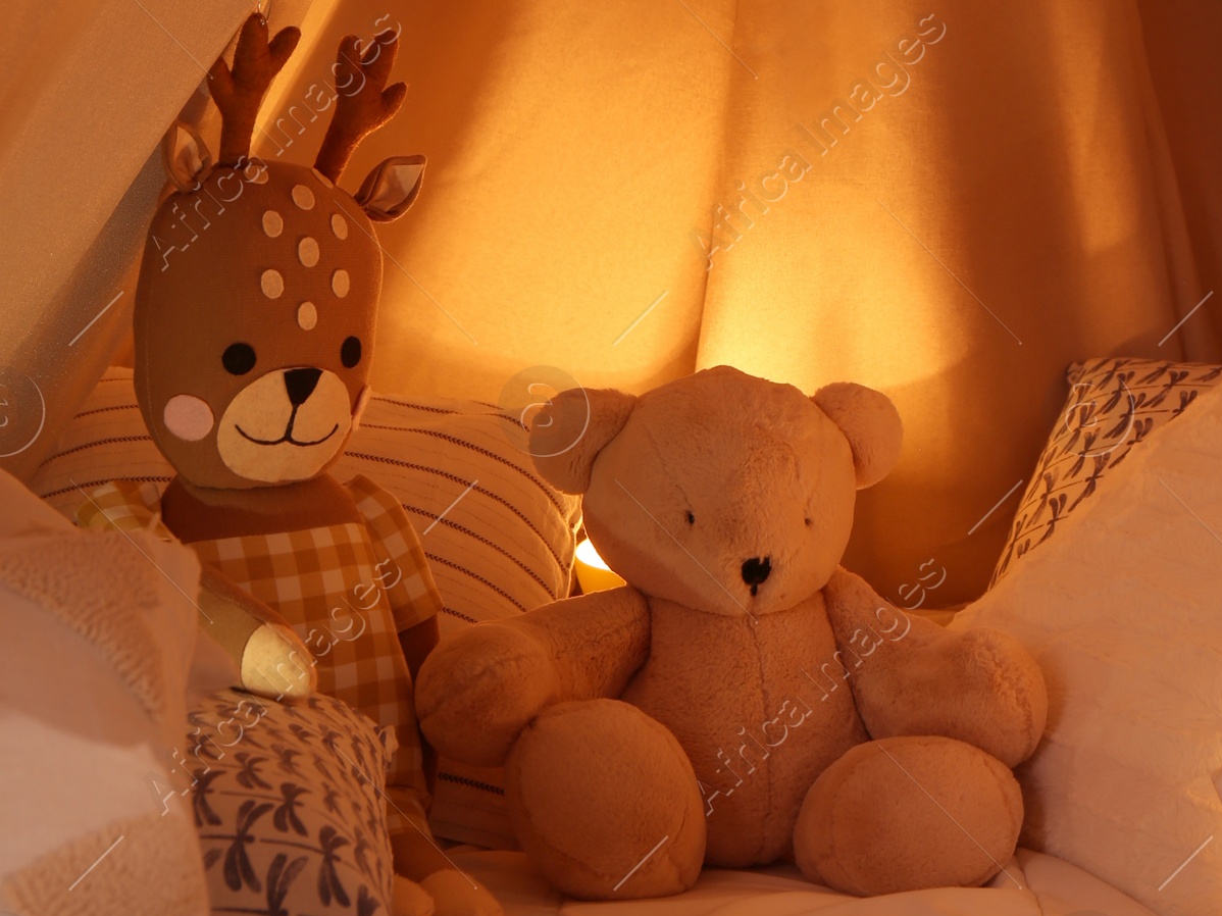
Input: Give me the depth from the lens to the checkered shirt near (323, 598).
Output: 1.4m.
